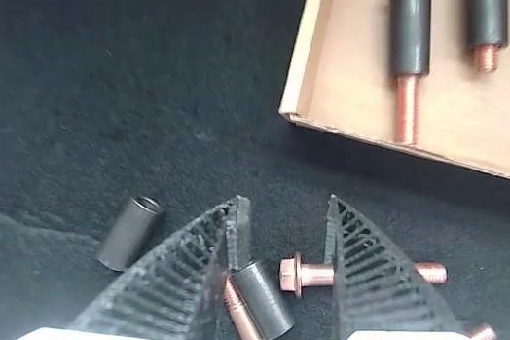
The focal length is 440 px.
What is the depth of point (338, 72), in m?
0.211
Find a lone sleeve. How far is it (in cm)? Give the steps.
Location: (129, 232)
Opposite edges: (107, 267), (153, 199)
Size in pixels = √((153 - 107)² + (267 - 199)²) = 82 px
Actual size ≈ 3.7 cm
Depth = focal length × actual size / size in pixels = 440 × 3.7 / 82 = 19.9 cm
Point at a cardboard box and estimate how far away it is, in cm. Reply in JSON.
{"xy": [309, 43], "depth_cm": 17.1}
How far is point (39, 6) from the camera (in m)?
0.238
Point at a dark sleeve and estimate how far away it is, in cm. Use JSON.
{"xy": [265, 299], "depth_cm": 20.1}
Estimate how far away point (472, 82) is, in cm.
20.6
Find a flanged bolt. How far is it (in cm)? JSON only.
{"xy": [307, 273], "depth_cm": 20.3}
